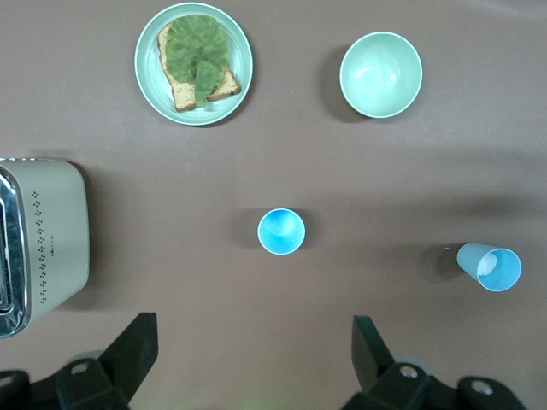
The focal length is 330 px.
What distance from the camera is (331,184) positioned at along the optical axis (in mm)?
617

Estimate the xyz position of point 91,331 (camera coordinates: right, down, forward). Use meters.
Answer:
(-0.368, 0.245, 0.653)

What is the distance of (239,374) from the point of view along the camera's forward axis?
672mm

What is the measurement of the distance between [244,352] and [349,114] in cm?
50.4

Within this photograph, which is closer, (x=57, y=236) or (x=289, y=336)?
(x=57, y=236)

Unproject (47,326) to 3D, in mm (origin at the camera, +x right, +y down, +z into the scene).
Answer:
(-452, 234, 649)

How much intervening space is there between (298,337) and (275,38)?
0.56m

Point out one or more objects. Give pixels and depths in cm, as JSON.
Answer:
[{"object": "sky-blue cup", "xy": [281, 231], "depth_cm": 61.6}, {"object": "dull grey-blue cup", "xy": [489, 266], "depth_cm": 61.3}]

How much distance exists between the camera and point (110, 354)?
0.381 feet

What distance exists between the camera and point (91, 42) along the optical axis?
571mm

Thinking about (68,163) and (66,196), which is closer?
(66,196)

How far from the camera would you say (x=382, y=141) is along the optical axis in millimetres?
606

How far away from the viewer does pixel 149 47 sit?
1.839 feet

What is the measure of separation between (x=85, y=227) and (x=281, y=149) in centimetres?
38.1

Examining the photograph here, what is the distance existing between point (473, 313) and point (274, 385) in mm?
429

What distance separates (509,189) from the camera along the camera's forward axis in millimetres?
623

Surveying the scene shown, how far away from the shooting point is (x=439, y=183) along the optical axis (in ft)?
2.03

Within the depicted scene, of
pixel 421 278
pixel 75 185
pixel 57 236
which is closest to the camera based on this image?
pixel 57 236
